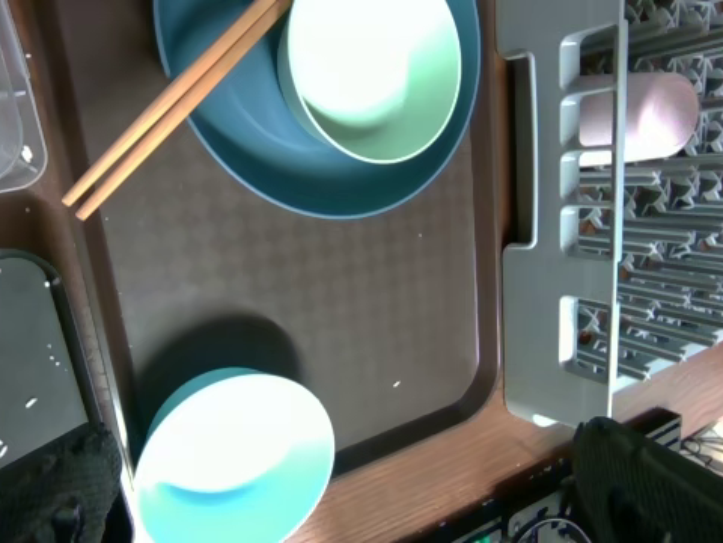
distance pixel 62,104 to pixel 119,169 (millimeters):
70
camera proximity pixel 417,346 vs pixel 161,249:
pixel 161,249
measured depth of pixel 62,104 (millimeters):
249
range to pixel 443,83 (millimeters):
316
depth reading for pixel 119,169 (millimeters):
218
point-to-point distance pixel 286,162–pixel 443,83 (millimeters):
113
